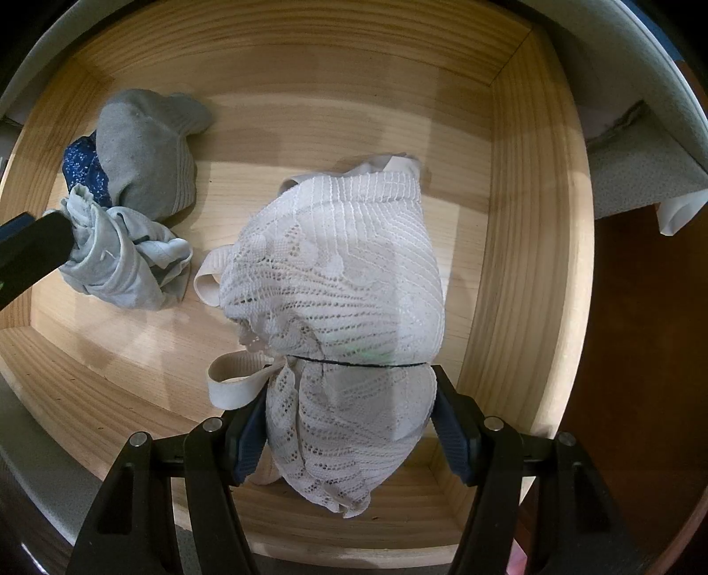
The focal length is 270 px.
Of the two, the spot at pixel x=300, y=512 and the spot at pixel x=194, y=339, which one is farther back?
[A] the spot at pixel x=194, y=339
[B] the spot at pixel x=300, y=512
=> [A]
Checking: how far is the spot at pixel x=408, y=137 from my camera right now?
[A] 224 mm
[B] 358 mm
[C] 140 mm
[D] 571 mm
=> [C]
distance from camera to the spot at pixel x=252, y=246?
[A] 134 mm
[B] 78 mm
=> [B]
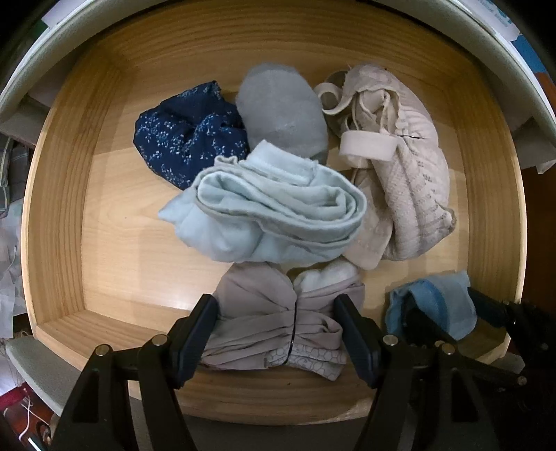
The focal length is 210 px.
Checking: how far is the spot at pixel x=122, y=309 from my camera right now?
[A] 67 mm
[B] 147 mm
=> [B]
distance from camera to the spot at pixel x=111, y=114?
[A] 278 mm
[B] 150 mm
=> [B]
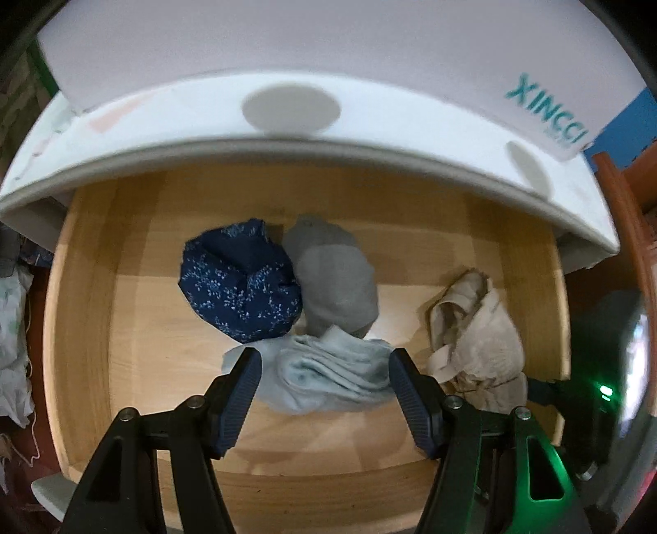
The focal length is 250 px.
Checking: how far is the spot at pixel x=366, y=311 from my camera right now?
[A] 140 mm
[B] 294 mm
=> [A]
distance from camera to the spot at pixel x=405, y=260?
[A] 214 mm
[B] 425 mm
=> [A]
